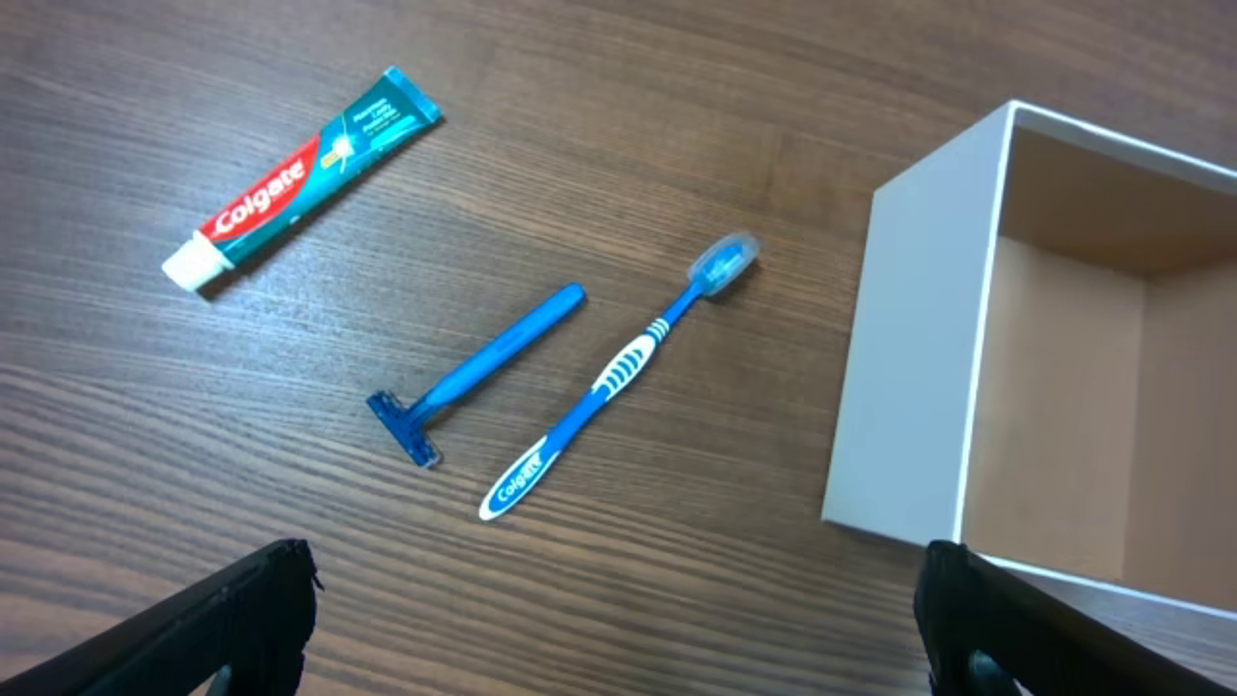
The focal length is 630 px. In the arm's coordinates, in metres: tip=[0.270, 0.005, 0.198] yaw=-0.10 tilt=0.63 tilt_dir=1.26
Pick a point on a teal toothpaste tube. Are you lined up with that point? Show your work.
Teal toothpaste tube: at (393, 113)
Spot straight below the gripper: (549, 487)
Gap right in the picture ≈ -0.080 m
Gap up in the picture ≈ 0.179 m
Picture right, in the arm's axes = (cos(yaw), sin(yaw)) = (cos(-0.10), sin(-0.10)) = (0.995, -0.100)
Picture up, in the arm's axes = (-sin(yaw), cos(yaw)) = (0.100, 0.995)
Move = gap right × picture right + gap up × picture up = -0.080 × (0.995, -0.100) + 0.179 × (0.100, 0.995) = (-0.062, 0.186) m
Goal = tip + move = (0.270, 0.005) + (-0.062, 0.186) = (0.208, 0.191) m
Distance to move = √((-0.062)² + 0.186²) = 0.196 m
Lined up (within 0.02 m)? 0.196 ≥ 0.02, so no
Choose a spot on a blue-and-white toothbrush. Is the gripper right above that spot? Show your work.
Blue-and-white toothbrush: at (727, 258)
Spot straight below the gripper: (549, 487)
Gap right in the picture ≈ 0.084 m
Gap up in the picture ≈ 0.112 m
Picture right, in the arm's axes = (cos(yaw), sin(yaw)) = (cos(-0.10), sin(-0.10)) = (0.995, -0.100)
Picture up, in the arm's axes = (-sin(yaw), cos(yaw)) = (0.100, 0.995)
Move = gap right × picture right + gap up × picture up = 0.084 × (0.995, -0.100) + 0.112 × (0.100, 0.995) = (0.095, 0.103) m
Goal = tip + move = (0.270, 0.005) + (0.095, 0.103) = (0.365, 0.108) m
Distance to move = √(0.095² + 0.103²) = 0.140 m
Lined up (within 0.02 m)? 0.140 ≥ 0.02, so no
